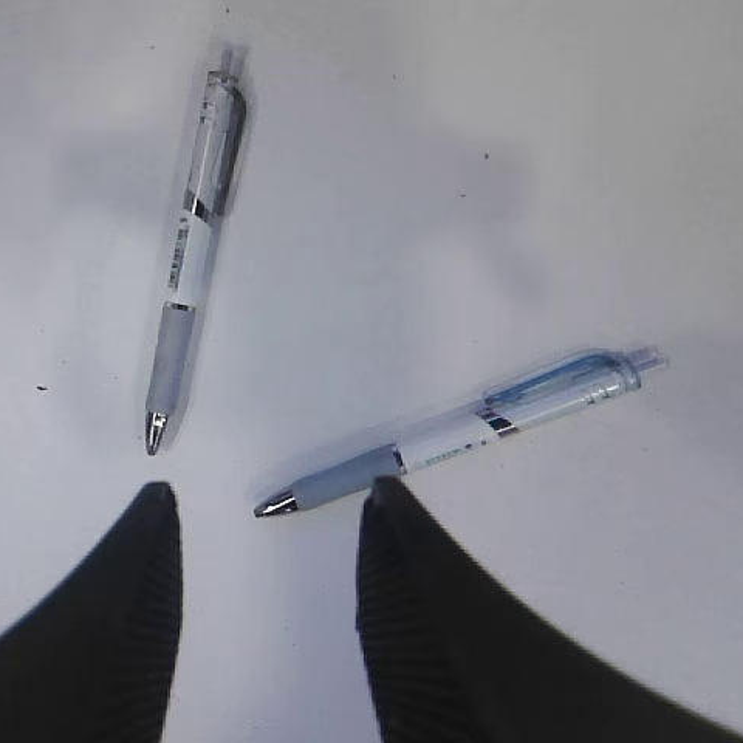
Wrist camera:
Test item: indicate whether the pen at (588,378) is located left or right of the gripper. right
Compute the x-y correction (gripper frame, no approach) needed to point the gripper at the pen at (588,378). right 4.4 inches and down 1.8 inches
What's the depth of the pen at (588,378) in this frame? 10.1 inches
